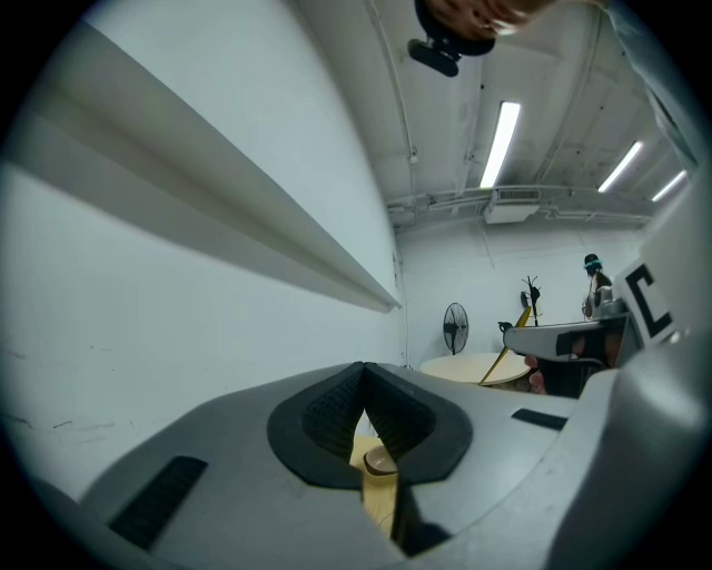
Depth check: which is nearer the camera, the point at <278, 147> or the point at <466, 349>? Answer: point at <278, 147>
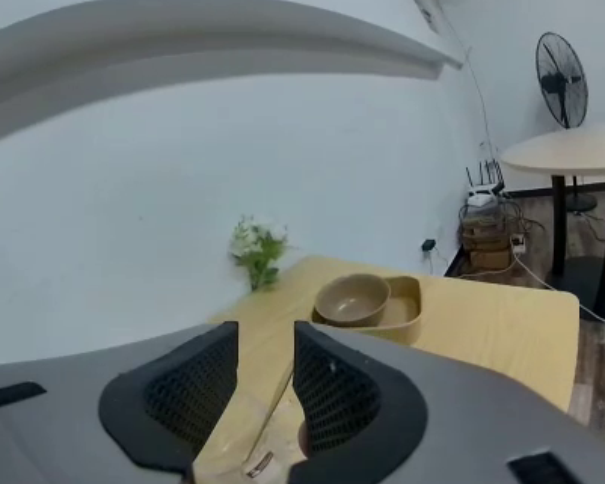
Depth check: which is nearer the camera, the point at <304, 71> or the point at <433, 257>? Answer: point at <304, 71>
